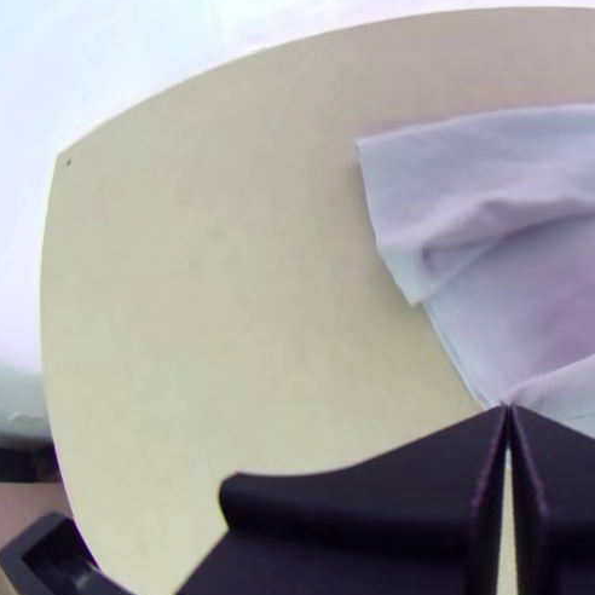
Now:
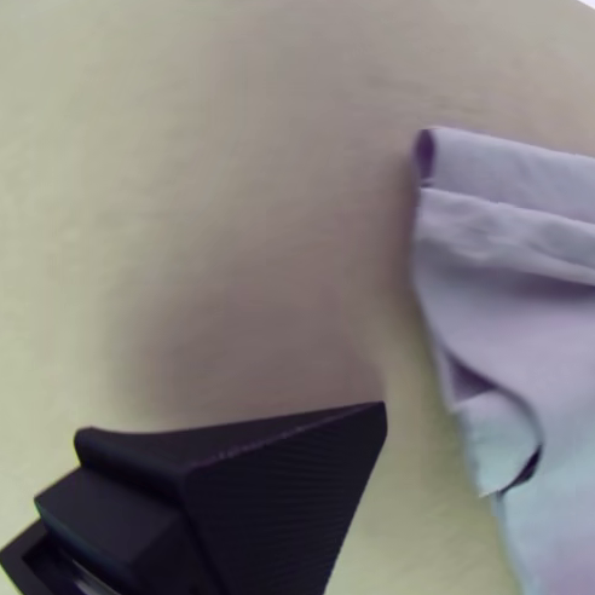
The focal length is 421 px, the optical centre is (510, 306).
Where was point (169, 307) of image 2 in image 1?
[253, 262]
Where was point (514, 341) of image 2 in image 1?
[417, 227]
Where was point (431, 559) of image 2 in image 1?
[394, 358]
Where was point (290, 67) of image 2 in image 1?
[283, 145]
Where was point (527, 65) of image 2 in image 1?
[421, 82]
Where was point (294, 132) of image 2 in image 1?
[294, 174]
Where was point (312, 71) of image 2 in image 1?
[295, 143]
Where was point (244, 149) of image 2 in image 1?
[273, 189]
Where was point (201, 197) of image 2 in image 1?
[258, 215]
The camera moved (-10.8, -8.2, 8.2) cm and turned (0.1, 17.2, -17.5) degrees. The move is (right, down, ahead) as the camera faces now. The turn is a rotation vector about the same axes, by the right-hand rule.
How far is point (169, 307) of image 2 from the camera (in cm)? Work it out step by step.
In image 1: (253, 262)
Lens distortion: too large to triangulate
Depth ≈ 8.5 cm
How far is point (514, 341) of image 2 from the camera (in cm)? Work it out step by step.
In image 1: (417, 227)
Lens distortion: small
Corrected for the turn = (417, 227) rotated by (-0.1, -17.2, 17.5) degrees = (306, 171)
Parallax in x = 306 − 514 = -208 px
Pixels from centre = 306 − 510 = -204 px
Depth = (focal length × move right − pixels from centre × move ahead) ÷ parallax = (421 × (-10.8) − (-204) × 8.2) ÷ (-208) = (-4546.8 − (-1672.8)) ÷ (-208) = -2874 ÷ (-208) = 13.8 cm
